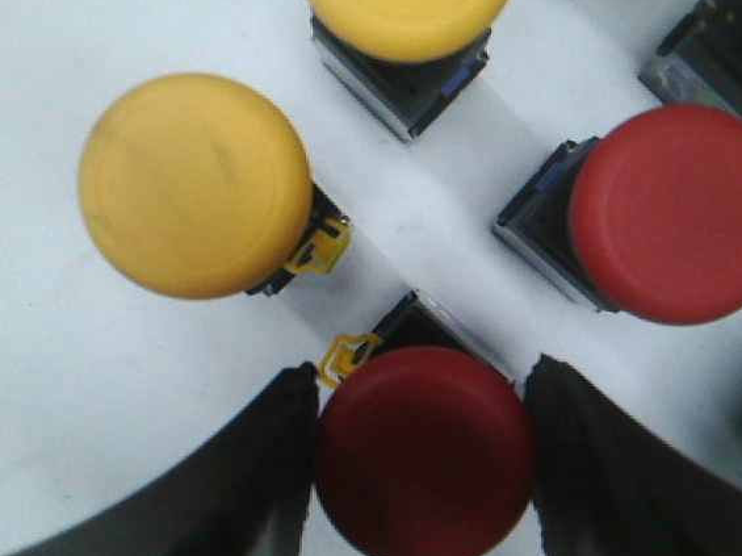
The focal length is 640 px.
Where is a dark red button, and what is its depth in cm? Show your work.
Pixel: (423, 454)
Endpoints: (315, 458), (533, 458)
Apparent size = 533 − 315 = 218 px
True size ≈ 3.8 cm
Depth = focal length × true size ÷ apparent size = 640 × 3.8 ÷ 218 = 11.2 cm
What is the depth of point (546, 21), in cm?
18.5
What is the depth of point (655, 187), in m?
0.109
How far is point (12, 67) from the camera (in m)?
0.177
